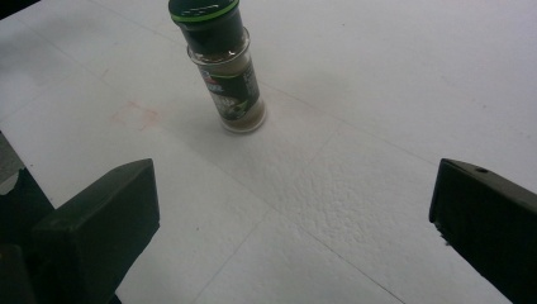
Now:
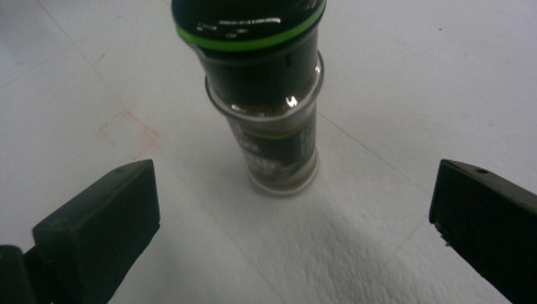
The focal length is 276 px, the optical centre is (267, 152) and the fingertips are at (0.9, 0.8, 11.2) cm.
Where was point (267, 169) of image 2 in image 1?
[230, 106]
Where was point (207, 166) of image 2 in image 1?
[193, 126]
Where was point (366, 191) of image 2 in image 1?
[299, 123]
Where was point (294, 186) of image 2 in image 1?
[251, 125]
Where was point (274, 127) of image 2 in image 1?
[226, 69]
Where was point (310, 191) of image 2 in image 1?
[263, 129]
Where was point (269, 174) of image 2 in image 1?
[231, 111]
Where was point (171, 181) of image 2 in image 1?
[169, 139]
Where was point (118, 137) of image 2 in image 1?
[127, 119]
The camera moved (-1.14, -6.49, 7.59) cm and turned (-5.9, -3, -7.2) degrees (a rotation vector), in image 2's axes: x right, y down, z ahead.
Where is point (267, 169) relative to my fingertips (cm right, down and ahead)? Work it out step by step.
In image 1: (230, 106)
Lens distortion: small
With the camera's turn undone = (230, 106) rotated by (5.9, 3, 7.2) degrees = (252, 73)
Disparity in y = 73 - 169 = -96 px
Pixels from centre = 73 - 152 = -79 px
Depth = (focal length * move down - pixels from centre * move ahead) / disparity = (276 * (-6.49) - (-79) * 7.59) / (-96) = (-1791.24 - (-599.61)) / (-96) = -1191.63 / (-96) = 12.4 cm
Right of the camera = (x - centre x) * depth / focal length = (267 - 267) * 12.4 / 276 = 0.0 cm
Down from the camera = (y - centre y) * depth / focal length = (169 - 152) * 12.4 / 276 = 0.8 cm
Offset = (right, down, depth) - fingertips = (0.0, 0.8, 12.4) - (0.9, 0.8, 11.2) = (-0.9, 0.0, 1.2) cm
Would closing now pinch that exact spot? maybe
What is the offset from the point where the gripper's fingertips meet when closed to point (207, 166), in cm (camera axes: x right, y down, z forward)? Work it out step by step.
In image 1: (193, 126)
Lens distortion: small
With the camera's turn undone = (193, 126) rotated by (5.9, 3, 7.2) degrees = (213, 89)
Disparity in y = 89 - 166 = -77 px
Pixels from centre = 89 - 152 = -63 px
Depth = (focal length * move down - pixels from centre * move ahead) / disparity = (276 * (-6.49) - (-63) * 7.59) / (-77) = (-1791.24 - (-478.17)) / (-77) = -1313.07 / (-77) = 17.1 cm
Right of the camera = (x - centre x) * depth / focal length = (207 - 267) * 17.1 / 276 = -3.7 cm
Down from the camera = (y - centre y) * depth / focal length = (166 - 152) * 17.1 / 276 = 0.9 cm
Offset = (right, down, depth) - fingertips = (-3.7, 0.9, 17.1) - (0.9, 0.8, 11.2) = (-4.6, 0.1, 5.9) cm
Would closing now pinch that exact spot? no
